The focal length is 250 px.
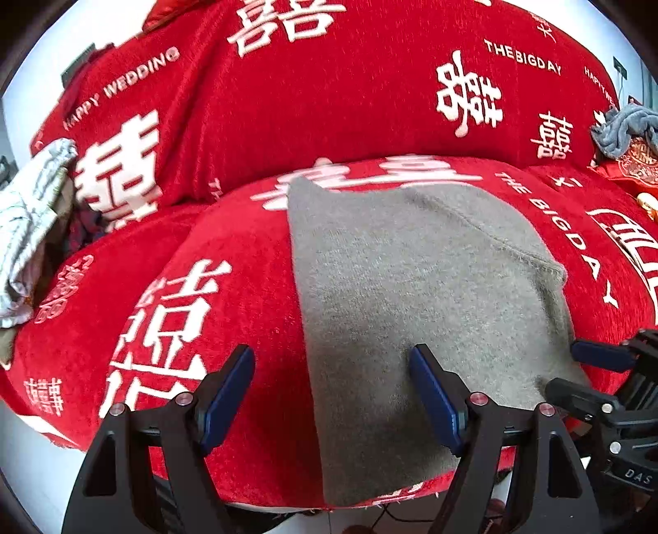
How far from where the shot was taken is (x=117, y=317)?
0.820 ft

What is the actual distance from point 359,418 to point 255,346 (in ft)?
0.354

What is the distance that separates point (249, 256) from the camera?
0.262 metres

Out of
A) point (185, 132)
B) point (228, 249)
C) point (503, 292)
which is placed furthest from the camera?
point (185, 132)

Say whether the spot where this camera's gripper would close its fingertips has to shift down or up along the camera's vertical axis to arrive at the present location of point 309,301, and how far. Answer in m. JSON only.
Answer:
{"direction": "up", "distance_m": 0.022}

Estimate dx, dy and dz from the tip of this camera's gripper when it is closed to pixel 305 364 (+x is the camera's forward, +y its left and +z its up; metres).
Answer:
(0.042, 0.018, -0.025)

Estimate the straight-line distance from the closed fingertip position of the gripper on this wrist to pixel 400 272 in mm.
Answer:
63

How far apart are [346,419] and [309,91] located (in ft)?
1.658

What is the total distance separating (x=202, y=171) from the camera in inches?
18.60

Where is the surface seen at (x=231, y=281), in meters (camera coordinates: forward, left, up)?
(0.238, 0.098, -0.001)

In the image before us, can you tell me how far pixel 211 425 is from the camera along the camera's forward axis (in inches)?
2.54

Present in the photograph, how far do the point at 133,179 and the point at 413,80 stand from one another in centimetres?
66.4

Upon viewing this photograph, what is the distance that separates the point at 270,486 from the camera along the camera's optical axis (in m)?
0.127

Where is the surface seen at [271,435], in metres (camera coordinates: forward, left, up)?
(0.146, 0.041, -0.106)

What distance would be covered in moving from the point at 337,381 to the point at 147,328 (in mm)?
224

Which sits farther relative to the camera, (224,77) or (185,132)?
(185,132)

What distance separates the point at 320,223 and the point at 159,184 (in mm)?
506

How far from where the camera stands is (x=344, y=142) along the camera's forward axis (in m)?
0.451

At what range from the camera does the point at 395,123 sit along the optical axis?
1.382ft

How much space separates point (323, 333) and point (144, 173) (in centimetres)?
59.7

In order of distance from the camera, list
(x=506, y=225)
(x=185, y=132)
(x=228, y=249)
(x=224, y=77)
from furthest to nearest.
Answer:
1. (x=185, y=132)
2. (x=224, y=77)
3. (x=228, y=249)
4. (x=506, y=225)

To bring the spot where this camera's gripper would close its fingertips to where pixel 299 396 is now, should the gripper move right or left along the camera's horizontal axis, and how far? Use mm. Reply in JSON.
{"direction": "left", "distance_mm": 21}

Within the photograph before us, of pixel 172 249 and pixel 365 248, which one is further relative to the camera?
pixel 172 249

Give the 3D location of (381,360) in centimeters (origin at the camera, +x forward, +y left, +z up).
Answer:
(12.2, -2.5, -4.0)

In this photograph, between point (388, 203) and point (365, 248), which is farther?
point (388, 203)

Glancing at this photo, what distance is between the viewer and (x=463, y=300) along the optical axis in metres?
0.139

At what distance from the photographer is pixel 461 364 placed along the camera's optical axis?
11.7cm
